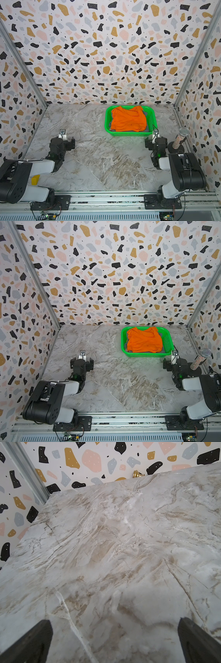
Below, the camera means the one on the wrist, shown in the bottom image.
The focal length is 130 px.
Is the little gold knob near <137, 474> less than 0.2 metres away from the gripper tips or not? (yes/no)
No
